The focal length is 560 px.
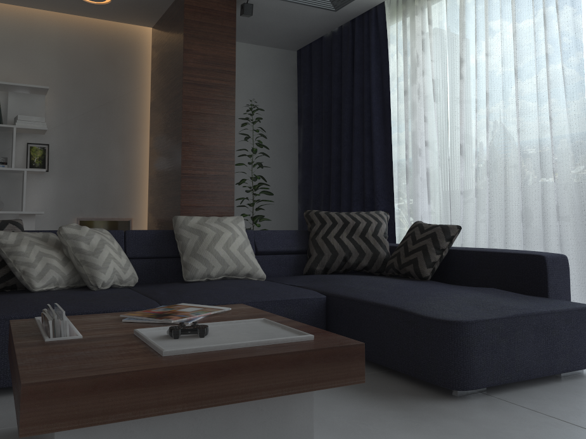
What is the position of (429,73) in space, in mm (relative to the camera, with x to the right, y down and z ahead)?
(1079, -1150, 4344)

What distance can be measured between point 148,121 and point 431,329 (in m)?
4.01

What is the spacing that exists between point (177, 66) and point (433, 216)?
240cm

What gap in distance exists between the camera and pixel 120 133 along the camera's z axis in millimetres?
5295

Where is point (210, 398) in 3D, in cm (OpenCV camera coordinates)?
(-18, 39, 127)

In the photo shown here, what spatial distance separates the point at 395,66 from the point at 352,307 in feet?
9.09

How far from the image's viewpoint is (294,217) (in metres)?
6.05

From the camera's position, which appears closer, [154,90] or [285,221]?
[154,90]

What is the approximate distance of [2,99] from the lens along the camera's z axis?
4.82m

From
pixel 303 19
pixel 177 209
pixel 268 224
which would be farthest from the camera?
pixel 268 224

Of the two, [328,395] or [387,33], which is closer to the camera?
[328,395]

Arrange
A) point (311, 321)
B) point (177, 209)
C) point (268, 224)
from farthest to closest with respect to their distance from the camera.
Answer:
point (268, 224), point (177, 209), point (311, 321)

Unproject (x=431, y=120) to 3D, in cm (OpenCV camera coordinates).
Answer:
(108, -77, 433)

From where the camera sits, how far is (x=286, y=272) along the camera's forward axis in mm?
3691

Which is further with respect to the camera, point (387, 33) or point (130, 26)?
point (130, 26)

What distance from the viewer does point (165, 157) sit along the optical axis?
4.79 meters

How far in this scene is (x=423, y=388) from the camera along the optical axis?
227cm

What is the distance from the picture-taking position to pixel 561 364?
2.36 m

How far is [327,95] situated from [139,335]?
4357 mm

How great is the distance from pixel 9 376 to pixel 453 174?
124 inches

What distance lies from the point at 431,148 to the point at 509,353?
237 centimetres

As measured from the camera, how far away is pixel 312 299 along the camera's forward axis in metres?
2.76

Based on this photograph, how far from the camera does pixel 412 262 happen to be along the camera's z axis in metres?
3.26
